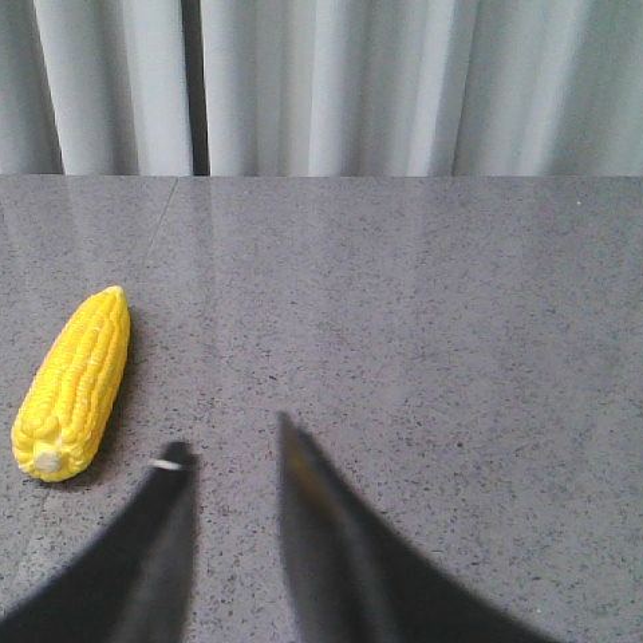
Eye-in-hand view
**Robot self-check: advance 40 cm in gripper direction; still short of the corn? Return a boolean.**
False

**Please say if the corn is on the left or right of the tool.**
left

